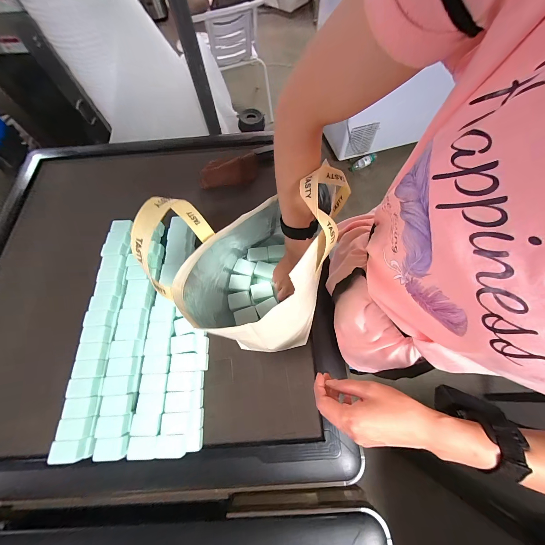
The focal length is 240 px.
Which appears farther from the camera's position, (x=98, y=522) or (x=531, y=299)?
(x=98, y=522)

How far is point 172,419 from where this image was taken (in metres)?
0.450

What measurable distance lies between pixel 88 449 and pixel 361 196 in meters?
1.894

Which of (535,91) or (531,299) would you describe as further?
(531,299)

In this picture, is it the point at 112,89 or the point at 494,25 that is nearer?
the point at 494,25

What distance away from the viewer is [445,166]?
0.162 metres

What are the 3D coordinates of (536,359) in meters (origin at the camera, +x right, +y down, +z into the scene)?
(0.167, 0.055, 0.150)

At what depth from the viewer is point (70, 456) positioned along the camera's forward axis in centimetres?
43.4

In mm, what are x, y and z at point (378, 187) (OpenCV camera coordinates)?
(775, -622, 1719)

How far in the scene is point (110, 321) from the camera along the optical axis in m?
0.541

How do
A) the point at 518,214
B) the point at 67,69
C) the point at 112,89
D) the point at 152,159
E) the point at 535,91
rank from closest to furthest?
the point at 535,91 → the point at 518,214 → the point at 152,159 → the point at 67,69 → the point at 112,89

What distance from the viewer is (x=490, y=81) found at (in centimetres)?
14.6

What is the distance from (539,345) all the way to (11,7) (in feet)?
5.761

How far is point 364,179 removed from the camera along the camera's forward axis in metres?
1.711

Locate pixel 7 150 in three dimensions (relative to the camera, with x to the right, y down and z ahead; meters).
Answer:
(-1.302, -0.600, 1.157)

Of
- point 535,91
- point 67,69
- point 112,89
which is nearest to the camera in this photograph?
point 535,91

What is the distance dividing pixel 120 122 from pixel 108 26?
43.8cm

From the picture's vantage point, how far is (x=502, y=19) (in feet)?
0.424

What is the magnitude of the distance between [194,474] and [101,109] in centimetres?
164.8

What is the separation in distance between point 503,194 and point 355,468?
1.659 ft

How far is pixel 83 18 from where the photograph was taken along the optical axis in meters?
0.907

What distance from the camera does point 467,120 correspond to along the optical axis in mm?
157

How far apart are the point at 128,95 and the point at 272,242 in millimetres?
1319
